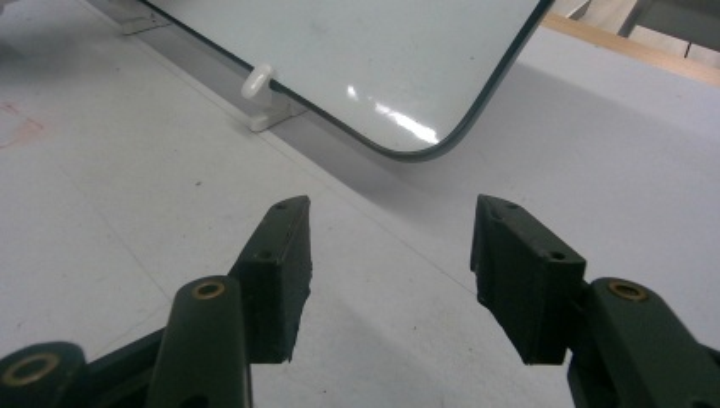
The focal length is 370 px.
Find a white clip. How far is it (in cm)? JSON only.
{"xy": [281, 107], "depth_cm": 22.6}
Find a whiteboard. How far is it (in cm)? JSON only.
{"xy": [396, 63], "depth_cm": 18.1}
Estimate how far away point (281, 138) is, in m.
0.23
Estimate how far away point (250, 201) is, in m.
0.19
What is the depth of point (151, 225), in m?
0.18
